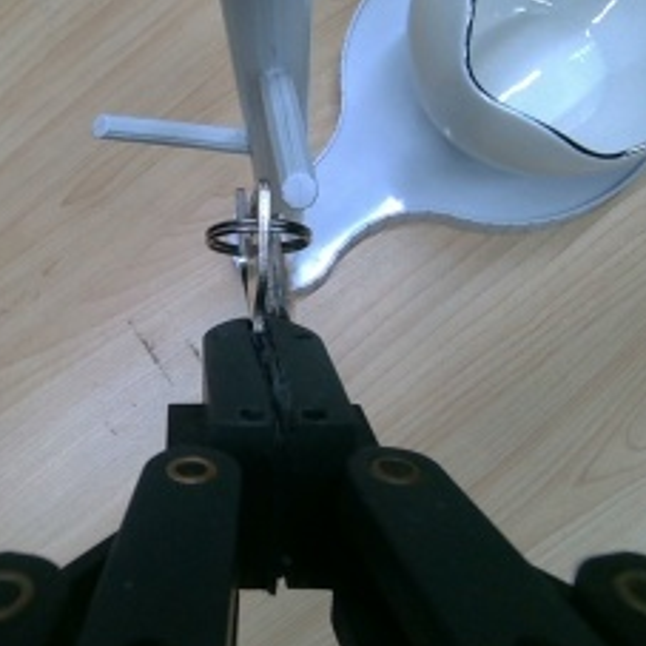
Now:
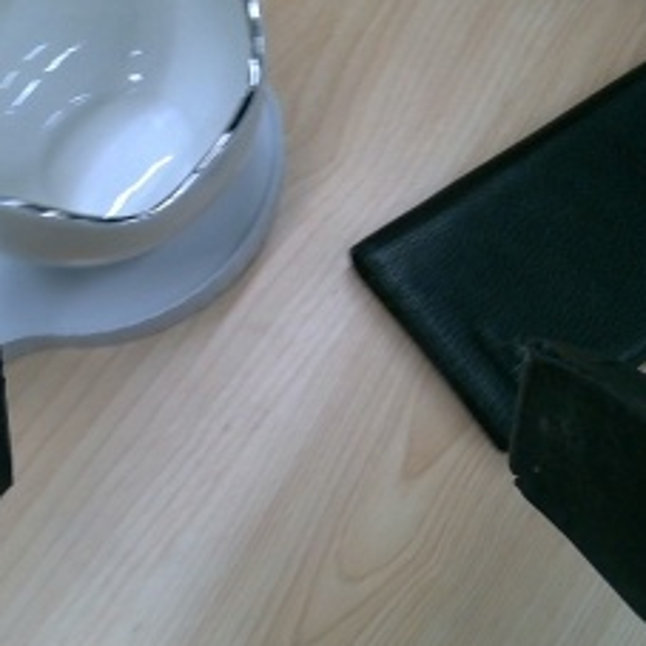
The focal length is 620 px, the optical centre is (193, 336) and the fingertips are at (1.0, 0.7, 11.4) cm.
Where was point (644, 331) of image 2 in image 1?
out of view
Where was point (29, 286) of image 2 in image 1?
[434, 166]
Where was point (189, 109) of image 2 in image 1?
[609, 51]
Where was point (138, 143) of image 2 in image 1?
[559, 66]
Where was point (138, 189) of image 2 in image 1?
[557, 118]
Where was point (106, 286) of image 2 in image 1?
[497, 186]
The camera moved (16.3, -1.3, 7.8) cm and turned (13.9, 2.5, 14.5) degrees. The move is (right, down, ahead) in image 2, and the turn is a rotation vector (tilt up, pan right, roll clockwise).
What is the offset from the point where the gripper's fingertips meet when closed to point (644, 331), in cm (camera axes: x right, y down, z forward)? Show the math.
Same point in image 1: out of view, so can't triangulate
Depth: about 21.5 cm
Right of the camera: about 15.8 cm
Down from the camera: about -0.2 cm
From the fingertips = (right, down, depth) - fingertips = (15.8, -0.2, 21.5) - (1.0, 0.7, 11.4) = (14.8, -0.9, 10.1) cm
Between the fingers? no
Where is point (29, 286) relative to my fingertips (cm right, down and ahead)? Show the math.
Same point in image 1: (434, 166)
Lens distortion: small
Corrected for the turn = (434, 166) rotated by (-13.9, -2.5, -14.5) degrees = (365, 272)
Shift in x = 365 - 29 = 336 px
Pixels from centre = 365 - 193 = 172 px
Depth = (focal length * move right - pixels from centre * move ahead) / shift = (620 * 16.3 - 172 * 7.8) / 336 = (10106 - 1341.6) / 336 = 8764.4 / 336 = 26.1 cm
Right of the camera = (x - centre x) * depth / focal length = (29 - 193) * 26.1 / 620 = -6.9 cm
Down from the camera = (y - centre y) * depth / focal length = (286 - 336) * 26.1 / 620 = -2.1 cm
From the fingertips = (right, down, depth) - fingertips = (-6.9, -2.1, 26.1) - (1.0, 0.7, 11.4) = (-7.9, -2.8, 14.7) cm
Between the fingers? no
